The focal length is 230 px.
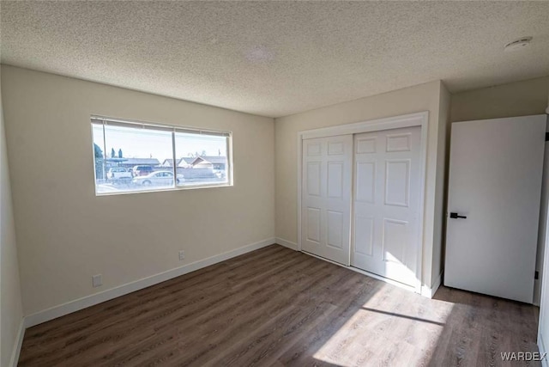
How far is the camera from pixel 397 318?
233 centimetres

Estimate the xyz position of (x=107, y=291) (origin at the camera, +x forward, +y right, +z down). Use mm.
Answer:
(2656, -1926, 1248)

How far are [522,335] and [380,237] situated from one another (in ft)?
4.80

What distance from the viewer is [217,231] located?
369cm

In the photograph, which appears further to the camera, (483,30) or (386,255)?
(386,255)

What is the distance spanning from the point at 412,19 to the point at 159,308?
3.40m

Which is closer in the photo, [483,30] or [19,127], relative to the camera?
[483,30]

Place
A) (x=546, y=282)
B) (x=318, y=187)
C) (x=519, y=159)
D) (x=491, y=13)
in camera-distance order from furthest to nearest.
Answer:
(x=318, y=187)
(x=519, y=159)
(x=546, y=282)
(x=491, y=13)

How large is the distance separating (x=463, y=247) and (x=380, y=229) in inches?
36.2

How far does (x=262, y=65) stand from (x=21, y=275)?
3.00 metres

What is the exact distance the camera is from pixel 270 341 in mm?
2029

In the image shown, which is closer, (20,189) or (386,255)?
(20,189)

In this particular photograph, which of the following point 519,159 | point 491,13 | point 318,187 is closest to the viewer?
point 491,13

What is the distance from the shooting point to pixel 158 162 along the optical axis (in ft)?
10.1

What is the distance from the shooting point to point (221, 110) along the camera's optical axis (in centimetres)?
363

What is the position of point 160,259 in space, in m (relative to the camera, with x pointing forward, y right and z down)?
(3.08, -1.52, 1.01)

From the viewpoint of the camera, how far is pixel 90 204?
2516mm

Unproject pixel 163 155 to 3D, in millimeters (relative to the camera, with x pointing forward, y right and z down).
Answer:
(3115, -1504, -383)

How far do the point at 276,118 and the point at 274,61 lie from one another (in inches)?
93.1

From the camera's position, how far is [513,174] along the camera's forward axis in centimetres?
248

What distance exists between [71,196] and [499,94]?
16.2 feet

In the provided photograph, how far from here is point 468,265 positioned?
2.74 meters

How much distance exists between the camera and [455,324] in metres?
2.20
